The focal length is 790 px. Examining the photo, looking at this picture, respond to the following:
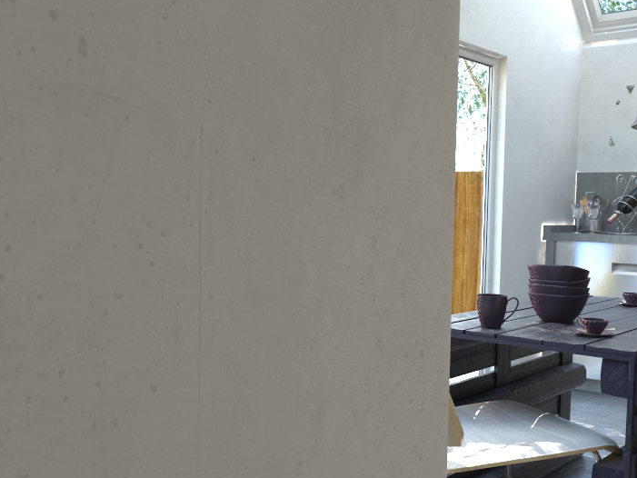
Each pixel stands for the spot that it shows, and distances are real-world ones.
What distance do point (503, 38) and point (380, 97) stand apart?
14.5 feet

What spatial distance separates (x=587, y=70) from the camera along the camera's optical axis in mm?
5854

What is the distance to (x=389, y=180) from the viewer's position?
0.79 meters

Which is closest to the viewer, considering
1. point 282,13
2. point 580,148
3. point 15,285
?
point 15,285

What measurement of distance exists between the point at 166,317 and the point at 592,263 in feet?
16.7

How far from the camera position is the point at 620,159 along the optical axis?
5.72 m

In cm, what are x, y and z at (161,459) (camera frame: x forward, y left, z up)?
(57, 12, -16)

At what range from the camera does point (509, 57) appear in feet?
16.4

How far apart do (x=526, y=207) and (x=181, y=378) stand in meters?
4.92

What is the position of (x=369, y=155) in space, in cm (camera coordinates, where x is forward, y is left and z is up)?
(77, -5, 8)

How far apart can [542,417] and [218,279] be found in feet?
7.56

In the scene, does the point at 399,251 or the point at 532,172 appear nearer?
the point at 399,251

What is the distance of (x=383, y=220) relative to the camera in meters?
0.79

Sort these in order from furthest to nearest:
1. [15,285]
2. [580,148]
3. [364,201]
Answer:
[580,148] > [364,201] > [15,285]

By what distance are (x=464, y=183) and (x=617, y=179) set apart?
128cm

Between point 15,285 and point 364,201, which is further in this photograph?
point 364,201

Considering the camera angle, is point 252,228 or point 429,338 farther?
point 429,338

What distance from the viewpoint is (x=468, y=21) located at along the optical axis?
4.57 metres

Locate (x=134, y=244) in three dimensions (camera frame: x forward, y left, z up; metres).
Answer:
(0.55, 0.13, 0.00)

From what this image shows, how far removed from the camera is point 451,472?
2.42 meters

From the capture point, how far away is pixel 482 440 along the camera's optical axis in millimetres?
2597

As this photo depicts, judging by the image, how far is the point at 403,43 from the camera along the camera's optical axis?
0.80 m

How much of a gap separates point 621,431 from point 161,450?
432 centimetres
